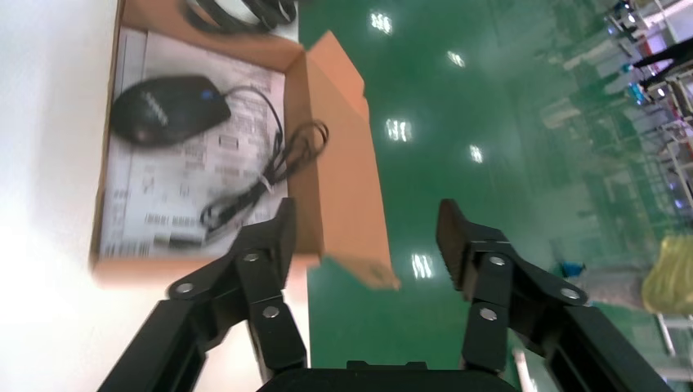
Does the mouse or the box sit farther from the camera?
the box
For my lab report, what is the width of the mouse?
~2.2 inches
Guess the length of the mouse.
~3.7 inches
